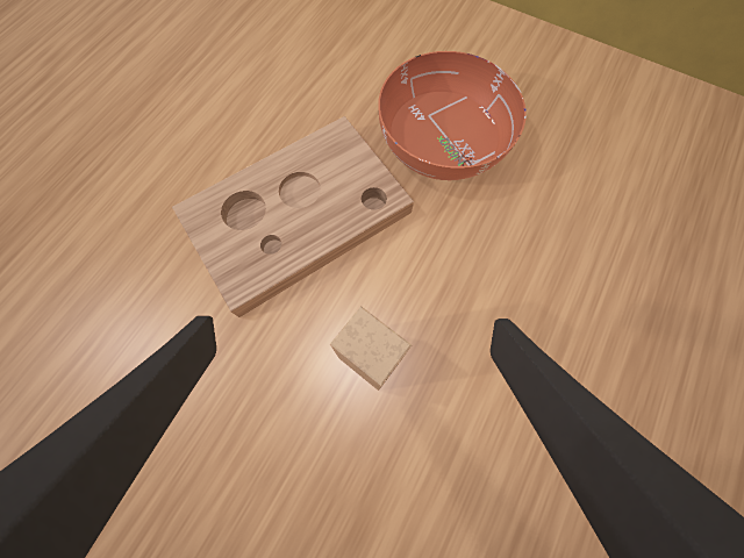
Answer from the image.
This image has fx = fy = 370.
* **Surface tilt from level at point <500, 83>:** 81°
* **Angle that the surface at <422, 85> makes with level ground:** 60°
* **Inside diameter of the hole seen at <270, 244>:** 1.3 centimetres
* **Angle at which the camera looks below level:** 71°
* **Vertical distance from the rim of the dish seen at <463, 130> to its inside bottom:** 2.5 centimetres
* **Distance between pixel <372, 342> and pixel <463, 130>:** 17.4 centimetres
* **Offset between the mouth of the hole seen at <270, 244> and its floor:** 0.7 centimetres
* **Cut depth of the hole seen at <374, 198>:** 1.2 centimetres
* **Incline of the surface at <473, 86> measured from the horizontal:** 63°
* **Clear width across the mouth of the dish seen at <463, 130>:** 9.1 centimetres
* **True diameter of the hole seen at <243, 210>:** 2.7 centimetres
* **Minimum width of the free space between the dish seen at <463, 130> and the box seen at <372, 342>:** 10.0 centimetres
